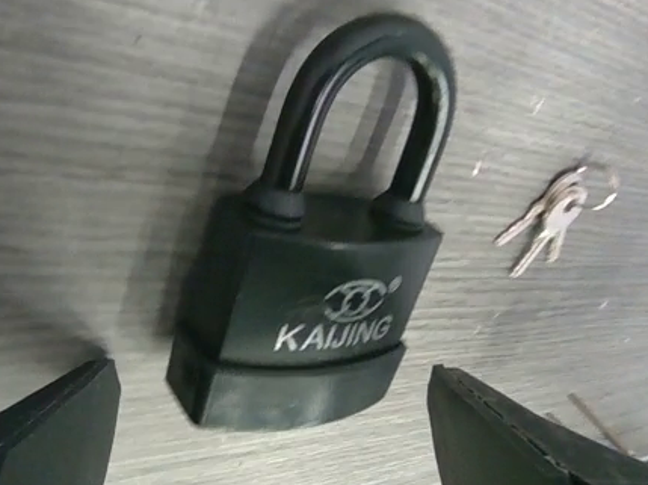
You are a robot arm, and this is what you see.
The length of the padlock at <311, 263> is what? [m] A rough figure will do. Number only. 0.09
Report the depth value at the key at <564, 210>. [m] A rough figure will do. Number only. 0.20
